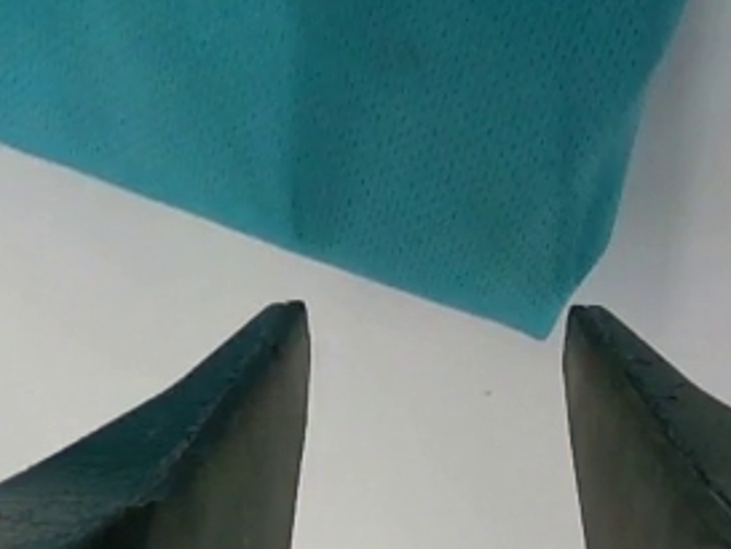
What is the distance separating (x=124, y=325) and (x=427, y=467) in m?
0.07

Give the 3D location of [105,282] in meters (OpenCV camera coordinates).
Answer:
(-0.049, 0.001, 0.206)

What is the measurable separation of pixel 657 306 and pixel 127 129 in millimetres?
90

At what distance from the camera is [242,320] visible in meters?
0.20

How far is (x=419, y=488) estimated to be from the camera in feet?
0.70

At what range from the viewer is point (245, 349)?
0.13 metres

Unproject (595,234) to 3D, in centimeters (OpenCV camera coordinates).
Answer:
(3.4, -0.6, 15.2)

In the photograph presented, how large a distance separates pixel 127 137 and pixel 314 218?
0.099 ft

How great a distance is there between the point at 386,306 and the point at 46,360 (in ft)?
0.25

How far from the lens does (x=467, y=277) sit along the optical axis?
0.16 meters

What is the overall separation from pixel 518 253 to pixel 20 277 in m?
0.11

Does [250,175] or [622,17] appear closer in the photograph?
[622,17]

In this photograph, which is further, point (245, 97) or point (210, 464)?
point (245, 97)

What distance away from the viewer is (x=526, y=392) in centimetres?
19.3

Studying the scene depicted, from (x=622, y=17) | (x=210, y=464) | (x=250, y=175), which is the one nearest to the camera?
(x=210, y=464)

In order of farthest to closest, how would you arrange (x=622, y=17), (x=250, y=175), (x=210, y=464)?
(x=250, y=175) → (x=622, y=17) → (x=210, y=464)

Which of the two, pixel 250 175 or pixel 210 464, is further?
pixel 250 175

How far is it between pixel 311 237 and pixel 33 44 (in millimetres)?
48

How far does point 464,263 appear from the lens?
0.522 feet

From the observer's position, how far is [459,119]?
0.458 ft

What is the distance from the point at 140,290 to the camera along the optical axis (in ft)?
0.67

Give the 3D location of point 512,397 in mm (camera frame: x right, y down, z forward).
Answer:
(27, 23, 194)

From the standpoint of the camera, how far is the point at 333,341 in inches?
7.82
